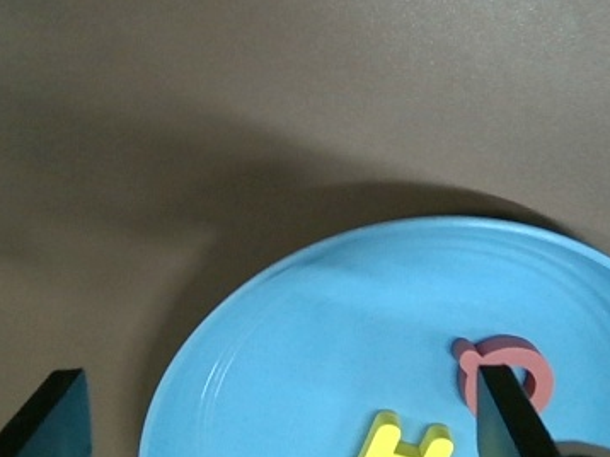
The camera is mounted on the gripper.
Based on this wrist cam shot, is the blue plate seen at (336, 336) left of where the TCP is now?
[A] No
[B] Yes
[A] No
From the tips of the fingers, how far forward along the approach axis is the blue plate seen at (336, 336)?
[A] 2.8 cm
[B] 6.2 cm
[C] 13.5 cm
[B] 6.2 cm
